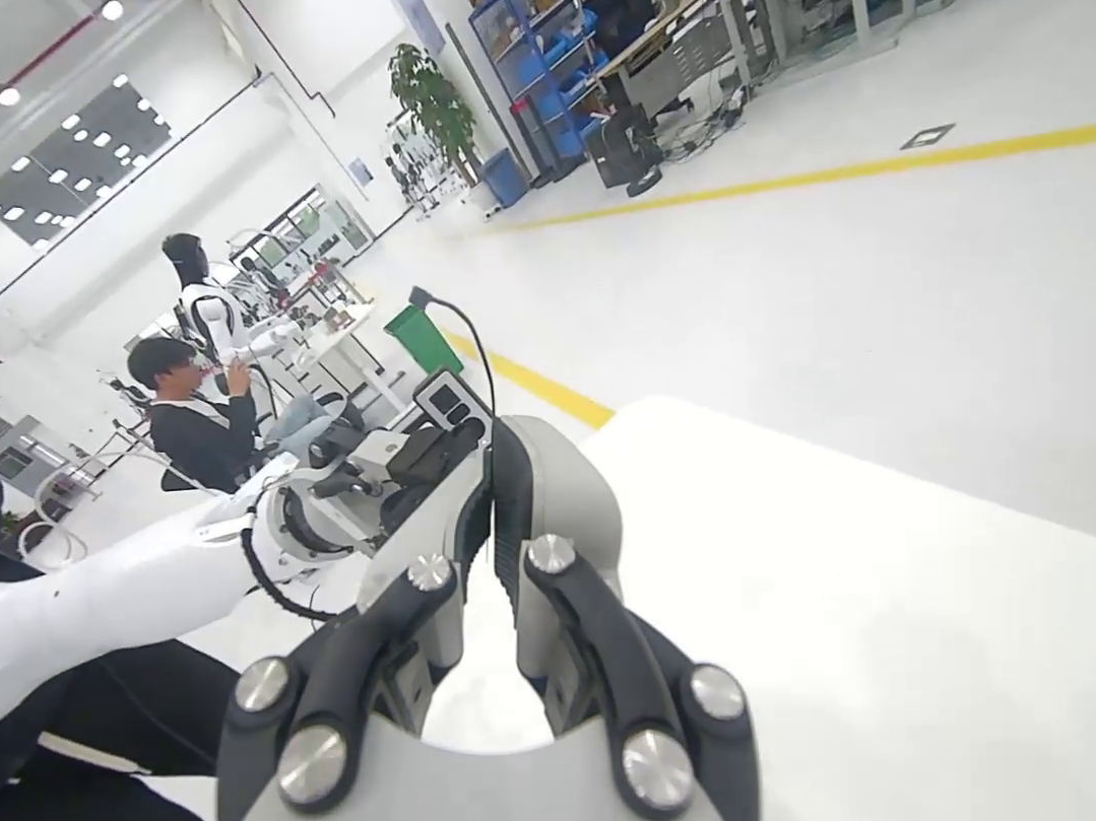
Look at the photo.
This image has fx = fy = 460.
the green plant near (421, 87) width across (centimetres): 51.6
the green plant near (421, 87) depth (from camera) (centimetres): 457.3
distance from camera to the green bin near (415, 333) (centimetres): 263.5
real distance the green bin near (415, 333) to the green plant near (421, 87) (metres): 3.554
